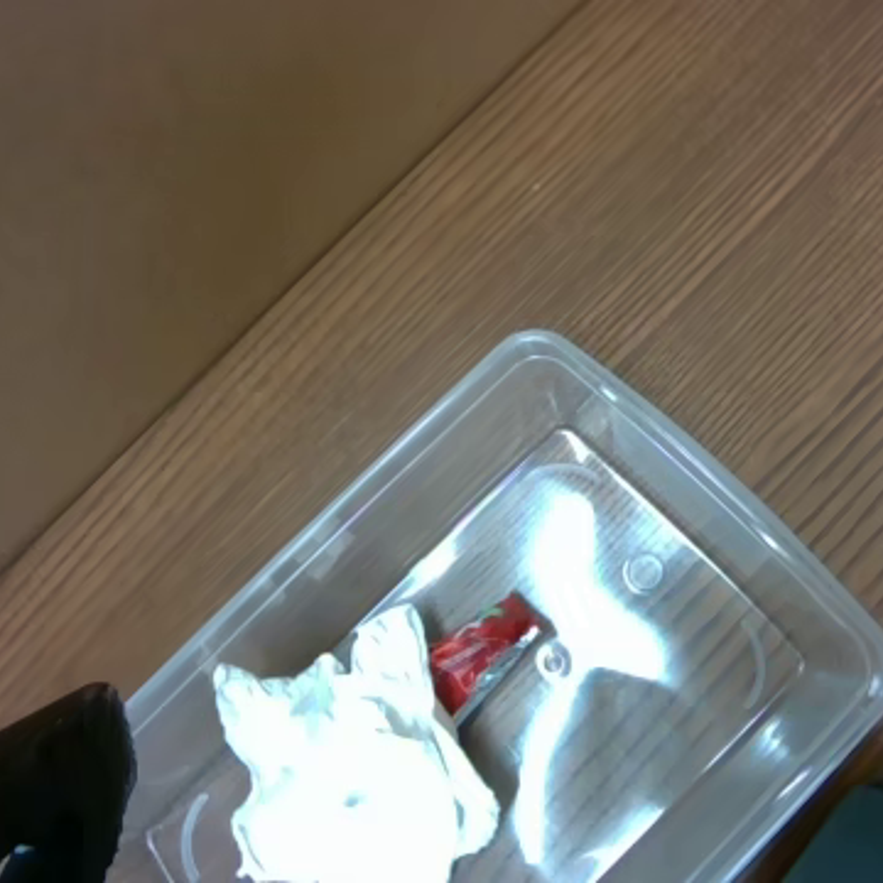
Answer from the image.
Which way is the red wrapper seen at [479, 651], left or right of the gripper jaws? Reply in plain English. The side of the gripper that the red wrapper seen at [479, 651] is on is the left.
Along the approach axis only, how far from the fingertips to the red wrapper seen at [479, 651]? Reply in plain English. To be level with the red wrapper seen at [479, 651], the gripper must still advance 0.198 m.
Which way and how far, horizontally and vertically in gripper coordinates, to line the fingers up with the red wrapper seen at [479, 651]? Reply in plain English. The in-plane displacement from the gripper axis to the red wrapper seen at [479, 651] amounts to 0.013 m left and 0.151 m down.
